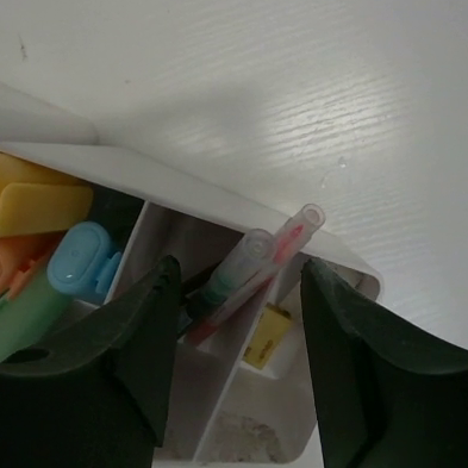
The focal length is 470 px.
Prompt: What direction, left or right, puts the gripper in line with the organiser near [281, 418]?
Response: Right

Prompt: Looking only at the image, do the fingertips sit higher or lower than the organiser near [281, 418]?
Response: Higher

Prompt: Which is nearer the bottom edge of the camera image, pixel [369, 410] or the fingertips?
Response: Pixel [369, 410]

